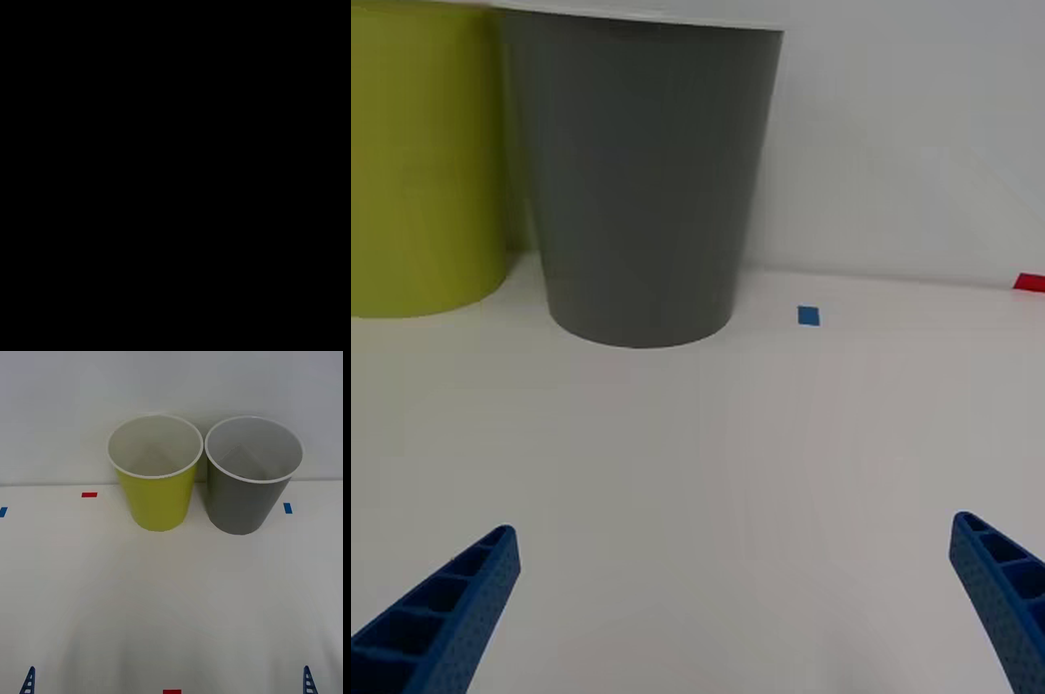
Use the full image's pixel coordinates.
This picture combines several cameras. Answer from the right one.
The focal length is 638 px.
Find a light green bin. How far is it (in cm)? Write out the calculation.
Position in the image: (424, 160)
Edges: (428, 2), (428, 314)
Apparent size = 314 − 2 = 312 px
Actual size ≈ 22.9 cm
Distance from the camera = focal length × actual size ÷ apparent size = 638 × 22.9 ÷ 312 = 46.8 cm
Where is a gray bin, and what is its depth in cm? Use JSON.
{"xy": [649, 184], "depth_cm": 42.5}
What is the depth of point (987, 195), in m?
0.63
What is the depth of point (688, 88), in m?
0.39
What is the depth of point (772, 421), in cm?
42.2
